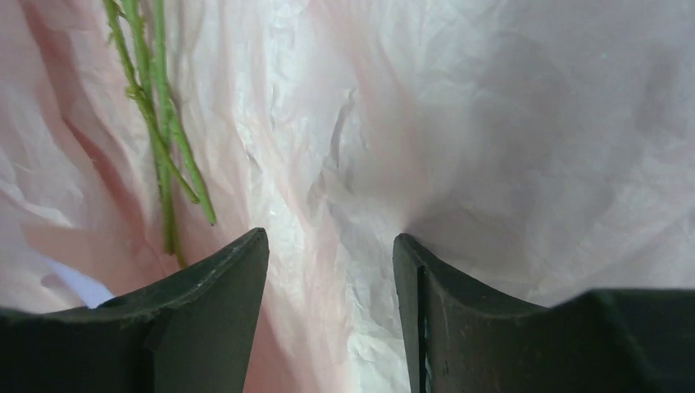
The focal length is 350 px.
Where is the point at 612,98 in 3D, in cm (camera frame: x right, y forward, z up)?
(7.0, 9.0, 2.5)

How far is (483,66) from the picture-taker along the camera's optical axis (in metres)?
0.106

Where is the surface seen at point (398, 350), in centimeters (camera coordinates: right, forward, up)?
(2.5, 16.2, -7.2)

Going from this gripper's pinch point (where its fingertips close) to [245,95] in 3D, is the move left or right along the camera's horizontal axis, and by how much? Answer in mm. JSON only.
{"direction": "left", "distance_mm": 42}

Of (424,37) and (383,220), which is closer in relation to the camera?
(424,37)

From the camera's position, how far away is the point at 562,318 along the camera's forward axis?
3.8 centimetres

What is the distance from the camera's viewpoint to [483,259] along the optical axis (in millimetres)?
119

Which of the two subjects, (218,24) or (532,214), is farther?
(218,24)

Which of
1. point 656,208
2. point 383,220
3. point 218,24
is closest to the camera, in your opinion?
point 656,208

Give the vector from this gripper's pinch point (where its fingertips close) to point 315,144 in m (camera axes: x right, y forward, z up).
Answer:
(-0.006, 0.002, 0.039)

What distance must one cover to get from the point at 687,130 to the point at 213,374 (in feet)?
0.427

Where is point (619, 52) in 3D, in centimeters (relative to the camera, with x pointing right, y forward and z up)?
(6.9, 8.7, 3.5)

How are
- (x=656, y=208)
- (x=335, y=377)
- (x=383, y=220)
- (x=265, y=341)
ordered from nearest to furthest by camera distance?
(x=656, y=208) < (x=383, y=220) < (x=335, y=377) < (x=265, y=341)

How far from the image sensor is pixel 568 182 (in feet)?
0.327

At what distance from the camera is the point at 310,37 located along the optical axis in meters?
0.142

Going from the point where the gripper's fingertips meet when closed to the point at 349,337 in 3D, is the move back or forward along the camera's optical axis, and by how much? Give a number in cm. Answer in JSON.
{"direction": "forward", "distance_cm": 2.6}

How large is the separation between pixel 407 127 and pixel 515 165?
38 millimetres

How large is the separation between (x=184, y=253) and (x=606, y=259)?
26.3cm

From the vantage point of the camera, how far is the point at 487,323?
5.0cm

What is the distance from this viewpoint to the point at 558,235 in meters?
0.105

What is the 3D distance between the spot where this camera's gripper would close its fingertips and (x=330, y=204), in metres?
0.015

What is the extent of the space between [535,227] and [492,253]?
0.016 meters

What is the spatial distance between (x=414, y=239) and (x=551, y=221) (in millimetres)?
45

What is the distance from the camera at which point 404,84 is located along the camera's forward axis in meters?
0.123

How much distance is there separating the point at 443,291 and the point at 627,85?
0.229 feet

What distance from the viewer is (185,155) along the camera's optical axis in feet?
0.708

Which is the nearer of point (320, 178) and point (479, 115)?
point (479, 115)
